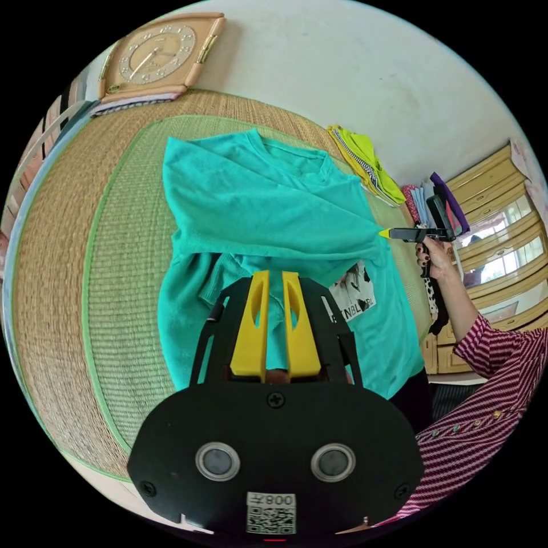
(1) farther from camera: point (172, 191) than point (374, 376)? Answer yes or no.
Solution: no
(2) Give an estimate of the distance between point (363, 303) and point (374, 376). Tell me briefly.
Solution: Roughly 15.7 cm in a straight line.
(3) In this picture, how far from the camera is point (363, 303)? Tell me briefly.
Solution: That's 29.7 cm.
